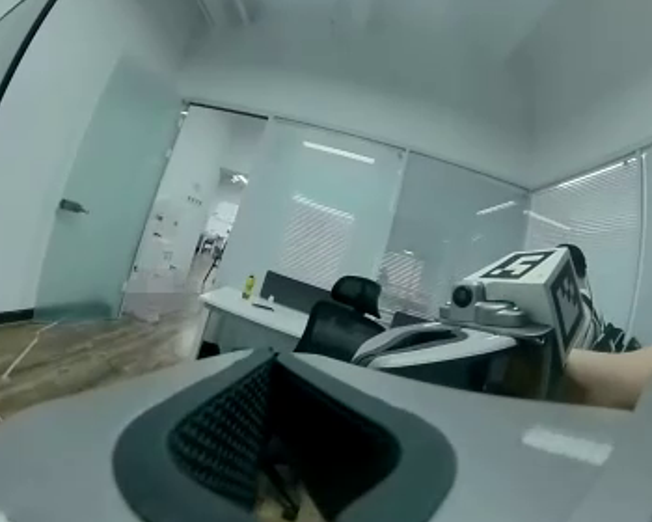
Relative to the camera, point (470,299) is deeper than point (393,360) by 0.057m.
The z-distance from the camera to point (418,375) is 0.164m.
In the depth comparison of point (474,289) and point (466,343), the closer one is point (466,343).
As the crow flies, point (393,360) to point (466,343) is 0.050m.
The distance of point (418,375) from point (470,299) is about 0.093m.
